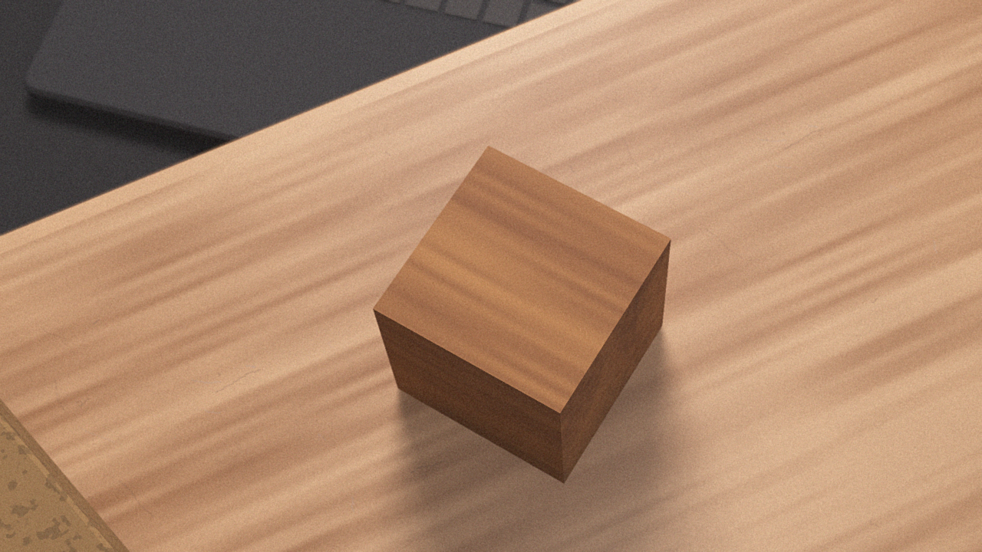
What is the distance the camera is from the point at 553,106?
34.6 cm

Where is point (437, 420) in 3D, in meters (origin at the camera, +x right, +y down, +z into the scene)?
(-0.011, 0.030, 0.315)

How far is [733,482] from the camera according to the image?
305 millimetres

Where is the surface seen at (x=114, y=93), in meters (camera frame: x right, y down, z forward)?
(-0.175, -0.085, 0.712)

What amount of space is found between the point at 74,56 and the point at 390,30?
0.151 meters

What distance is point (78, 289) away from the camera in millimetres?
333

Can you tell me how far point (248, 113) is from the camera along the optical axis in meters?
0.703

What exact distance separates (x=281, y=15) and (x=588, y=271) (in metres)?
0.474

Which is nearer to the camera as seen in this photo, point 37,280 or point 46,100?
point 37,280

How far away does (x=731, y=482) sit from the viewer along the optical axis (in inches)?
12.02

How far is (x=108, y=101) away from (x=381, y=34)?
0.428 ft

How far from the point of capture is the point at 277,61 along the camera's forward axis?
714 millimetres

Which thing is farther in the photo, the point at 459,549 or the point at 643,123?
the point at 643,123

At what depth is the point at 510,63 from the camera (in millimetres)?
352

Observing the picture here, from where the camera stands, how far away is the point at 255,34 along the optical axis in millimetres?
722

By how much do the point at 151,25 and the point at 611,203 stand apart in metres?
0.448

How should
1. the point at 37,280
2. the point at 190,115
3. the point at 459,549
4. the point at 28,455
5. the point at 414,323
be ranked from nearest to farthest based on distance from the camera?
the point at 28,455 < the point at 414,323 < the point at 459,549 < the point at 37,280 < the point at 190,115
